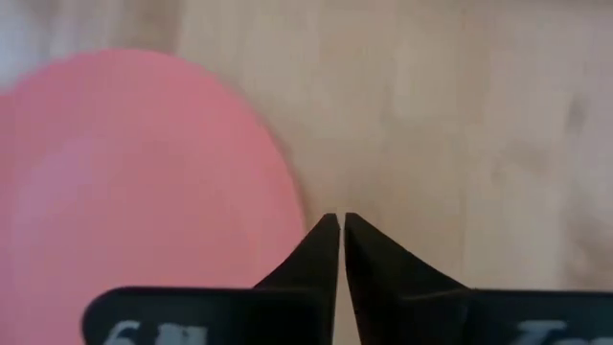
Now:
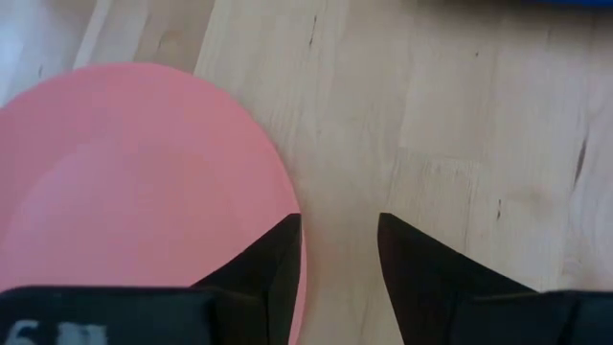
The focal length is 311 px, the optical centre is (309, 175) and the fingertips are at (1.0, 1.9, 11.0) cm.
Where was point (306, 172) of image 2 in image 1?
[297, 147]
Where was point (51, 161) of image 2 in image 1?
[41, 156]
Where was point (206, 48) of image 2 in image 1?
[186, 26]
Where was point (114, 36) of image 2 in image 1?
[89, 21]
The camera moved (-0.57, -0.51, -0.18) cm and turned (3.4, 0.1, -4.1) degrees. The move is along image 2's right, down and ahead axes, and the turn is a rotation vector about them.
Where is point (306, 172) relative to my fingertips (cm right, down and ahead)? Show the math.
Match in image 1: (297, 147)
Lens distortion: small
Without the rotation = (297, 147) rotated by (-3.4, -0.1, 4.1) degrees = (298, 165)
Parallax in x = 298 − 306 = -8 px, too small to triangulate
Depth ≈ 19.2 cm
Right of the camera = (x − centre x) × depth ÷ focal length = (306 − 309) × 19.2 ÷ 311 = -0.2 cm
Down from the camera = (y − centre y) × depth ÷ focal length = (172 − 175) × 19.2 ÷ 311 = -0.2 cm
From the fingertips = (right, down, depth) − fingertips = (-0.2, -0.2, 19.2) − (1.0, 1.9, 11.0) = (-1.2, -2.1, 8.2) cm
Would the fingertips close on that exact spot? no
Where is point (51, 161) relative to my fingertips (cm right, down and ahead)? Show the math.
Match in image 1: (41, 156)
Lens distortion: small
Without the rotation = (41, 156) rotated by (-3.4, -0.1, 4.1) degrees = (42, 155)
Parallax in x = 42 − 51 = -9 px, too small to triangulate
Depth ≈ 21.0 cm
Right of the camera ≈ -17.7 cm
Down from the camera ≈ -1.0 cm
From the fingertips = (right, down, depth) − fingertips = (-17.7, -1.0, 21.0) − (1.0, 1.9, 11.0) = (-18.7, -2.9, 10.0) cm
Would the fingertips close on that exact spot? no
